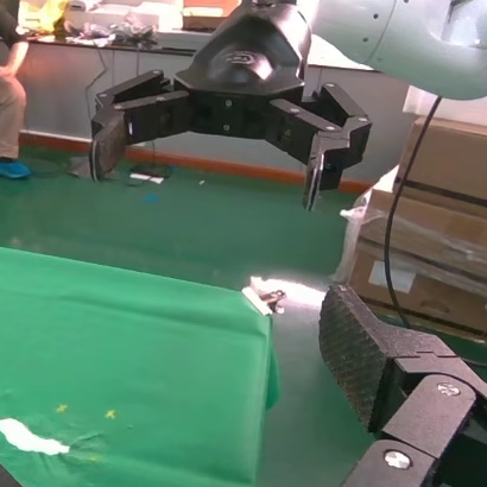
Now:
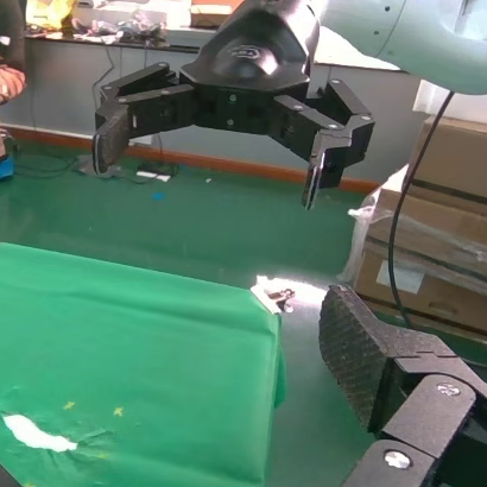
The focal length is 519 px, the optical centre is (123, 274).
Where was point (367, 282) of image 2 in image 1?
[360, 282]
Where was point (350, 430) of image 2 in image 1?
[349, 430]
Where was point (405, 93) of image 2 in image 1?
[396, 94]
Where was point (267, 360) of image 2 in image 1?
[259, 361]
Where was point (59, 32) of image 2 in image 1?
[52, 35]
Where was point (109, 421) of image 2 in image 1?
[101, 423]
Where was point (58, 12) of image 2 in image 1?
[50, 15]
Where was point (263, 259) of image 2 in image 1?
[256, 260]
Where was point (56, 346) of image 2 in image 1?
[48, 349]
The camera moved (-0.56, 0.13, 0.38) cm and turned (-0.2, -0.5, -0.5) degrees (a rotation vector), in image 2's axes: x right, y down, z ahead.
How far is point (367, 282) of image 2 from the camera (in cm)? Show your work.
Match in image 1: (360, 282)
Lens distortion: small
Without the rotation = (360, 282) rotated by (0.2, 0.5, 0.5) degrees = (365, 282)
Shift in x = 365 - 367 = -2 px, too small to triangulate
Estimated depth ~ 197.7 cm
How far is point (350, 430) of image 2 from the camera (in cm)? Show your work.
Match in image 1: (349, 430)
Lens distortion: small
Without the rotation = (349, 430) rotated by (0.2, 0.5, 0.5) degrees = (353, 431)
Shift in x = 353 - 350 = 3 px, too small to triangulate
Estimated depth ~ 158.5 cm
